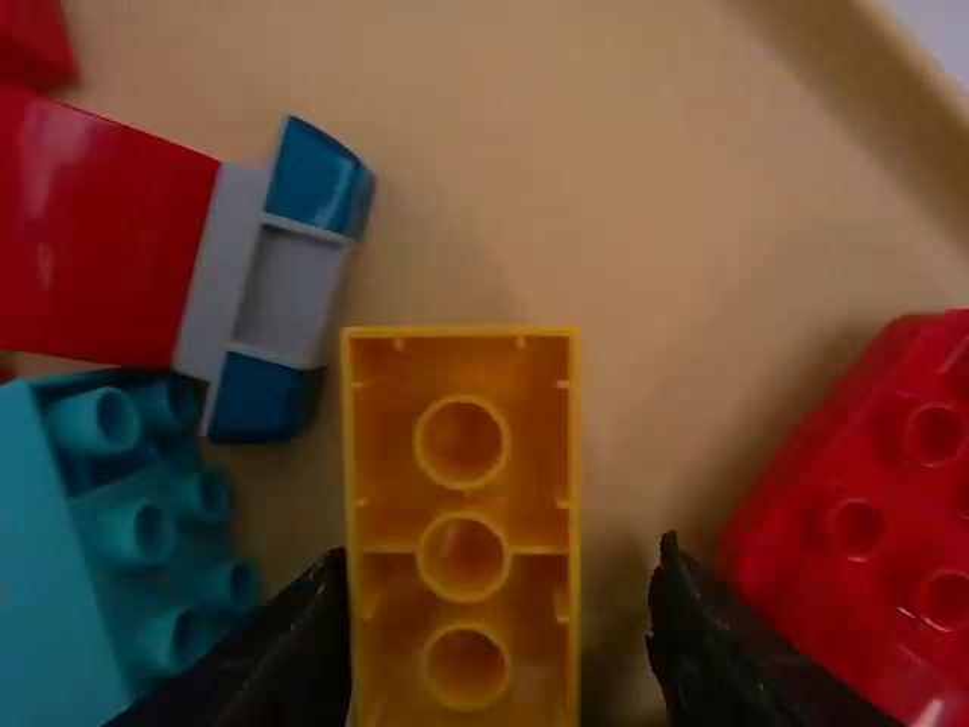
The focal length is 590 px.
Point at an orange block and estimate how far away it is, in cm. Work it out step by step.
Pixel: (388, 523)
Opposite edges: (347, 527), (577, 527)
Size in pixels = 577 - 347 = 230 px
Physical size ≈ 3.1 cm
Distance = focal length * physical size / size in pixels = 590 * 3.1 / 230 = 8.0 cm
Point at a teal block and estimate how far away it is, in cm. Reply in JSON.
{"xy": [137, 532], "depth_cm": 7.7}
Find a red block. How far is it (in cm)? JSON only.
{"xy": [848, 532], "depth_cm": 8.4}
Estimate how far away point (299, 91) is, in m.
0.100
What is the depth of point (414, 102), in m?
0.099
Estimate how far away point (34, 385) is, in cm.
7.4
